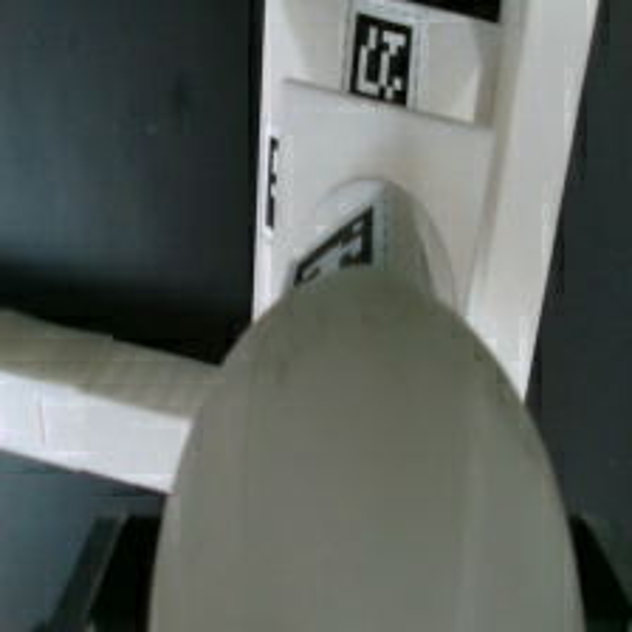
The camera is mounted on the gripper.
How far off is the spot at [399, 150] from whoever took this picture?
120 mm
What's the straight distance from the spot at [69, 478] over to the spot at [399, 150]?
187 mm
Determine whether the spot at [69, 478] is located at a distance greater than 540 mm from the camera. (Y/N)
N
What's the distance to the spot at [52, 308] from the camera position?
203 mm
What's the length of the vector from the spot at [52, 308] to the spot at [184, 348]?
61 mm
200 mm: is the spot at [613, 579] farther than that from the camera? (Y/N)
N
